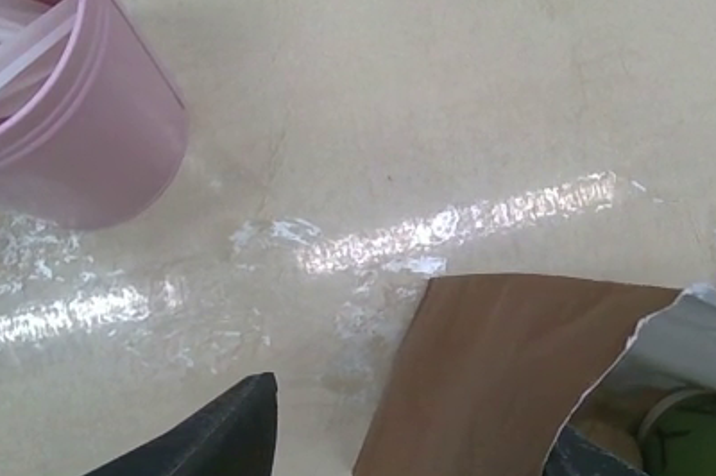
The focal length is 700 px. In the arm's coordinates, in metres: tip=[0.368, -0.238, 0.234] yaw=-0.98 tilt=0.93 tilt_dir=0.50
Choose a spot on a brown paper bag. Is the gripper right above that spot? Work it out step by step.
Brown paper bag: at (468, 464)
Where the gripper would land: (352, 358)
Gap right in the picture ~ 0.019 m
Gap up in the picture ~ -0.016 m
Picture right, in the arm's axes = (cos(yaw), sin(yaw)) = (cos(-0.98), sin(-0.98)) = (0.557, -0.830)
Picture up, in the arm's axes = (-sin(yaw), cos(yaw)) = (0.830, 0.557)
Move = gap right * picture right + gap up * picture up = 0.019 * (0.557, -0.830) + (-0.016) * (0.830, 0.557) = (-0.003, -0.025) m
Goal = tip + move = (0.368, -0.238) + (-0.003, -0.025) = (0.365, -0.263) m
Length of the move = sqrt((-0.003)**2 + (-0.025)**2) = 0.025 m
Lined up (within 0.02 m)? 0.025 >= 0.02, so no
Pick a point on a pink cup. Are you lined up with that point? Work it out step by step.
Pink cup: at (88, 154)
Where the gripper would land: (352, 358)
Gap right in the picture ~ -0.101 m
Gap up in the picture ~ 0.077 m
Picture right, in the arm's axes = (cos(yaw), sin(yaw)) = (cos(-0.98), sin(-0.98)) = (0.557, -0.830)
Picture up, in the arm's axes = (-sin(yaw), cos(yaw)) = (0.830, 0.557)
Move = gap right * picture right + gap up * picture up = -0.101 * (0.557, -0.830) + 0.077 * (0.830, 0.557) = (0.008, 0.127) m
Goal = tip + move = (0.368, -0.238) + (0.008, 0.127) = (0.376, -0.111) m
Length of the move = sqrt(0.008**2 + 0.127**2) = 0.127 m
Lined up (within 0.02 m)? 0.127 >= 0.02, so no
